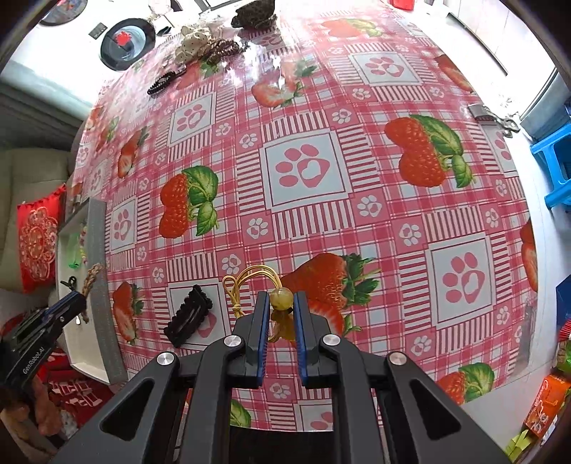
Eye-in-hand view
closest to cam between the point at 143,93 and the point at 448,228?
The point at 448,228 is closest.
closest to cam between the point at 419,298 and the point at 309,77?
The point at 419,298 is closest.
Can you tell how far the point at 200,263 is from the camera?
The camera is 20.6 cm from the point at 200,263.
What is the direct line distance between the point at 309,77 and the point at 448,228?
About 21.7 cm apart.
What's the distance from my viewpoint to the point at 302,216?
The depth is 18.2 cm.
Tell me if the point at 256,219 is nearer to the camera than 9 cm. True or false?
false
